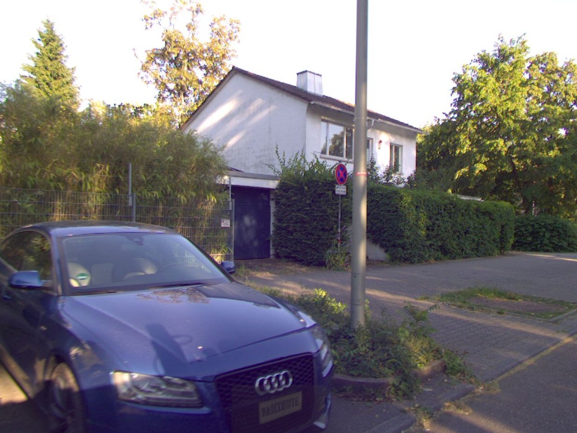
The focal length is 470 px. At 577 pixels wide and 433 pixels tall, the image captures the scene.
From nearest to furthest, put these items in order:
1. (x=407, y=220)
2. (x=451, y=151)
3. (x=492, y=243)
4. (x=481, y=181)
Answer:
(x=407, y=220), (x=492, y=243), (x=481, y=181), (x=451, y=151)

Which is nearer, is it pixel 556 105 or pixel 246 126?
pixel 246 126

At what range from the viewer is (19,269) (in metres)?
3.94

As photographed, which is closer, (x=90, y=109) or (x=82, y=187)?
(x=82, y=187)

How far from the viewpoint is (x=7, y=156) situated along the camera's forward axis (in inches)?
305

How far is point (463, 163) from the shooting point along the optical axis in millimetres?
31404

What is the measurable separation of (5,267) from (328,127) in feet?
54.8

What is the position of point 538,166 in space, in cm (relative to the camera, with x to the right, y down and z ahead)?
(1482, -283, 2835)

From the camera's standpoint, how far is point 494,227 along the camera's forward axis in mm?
20221

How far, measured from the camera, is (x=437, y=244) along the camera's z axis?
56.3 feet

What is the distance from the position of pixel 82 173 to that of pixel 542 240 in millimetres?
25200

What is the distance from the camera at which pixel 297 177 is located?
14197mm

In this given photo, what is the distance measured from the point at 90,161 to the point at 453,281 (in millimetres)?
8274

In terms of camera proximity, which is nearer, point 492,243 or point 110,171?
point 110,171

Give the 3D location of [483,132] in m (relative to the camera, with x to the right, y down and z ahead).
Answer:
(12.13, -5.01, 29.71)

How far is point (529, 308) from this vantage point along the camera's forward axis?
26.4 feet

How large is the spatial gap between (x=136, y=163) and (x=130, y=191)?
85 cm

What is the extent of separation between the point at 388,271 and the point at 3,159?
9.17 m

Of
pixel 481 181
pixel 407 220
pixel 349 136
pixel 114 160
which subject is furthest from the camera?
pixel 481 181

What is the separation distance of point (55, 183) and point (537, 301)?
29.7 feet

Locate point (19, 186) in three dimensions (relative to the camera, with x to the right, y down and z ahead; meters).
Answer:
(-4.75, -0.51, 8.06)

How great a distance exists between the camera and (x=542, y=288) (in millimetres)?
10408

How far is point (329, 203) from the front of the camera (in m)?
13.3
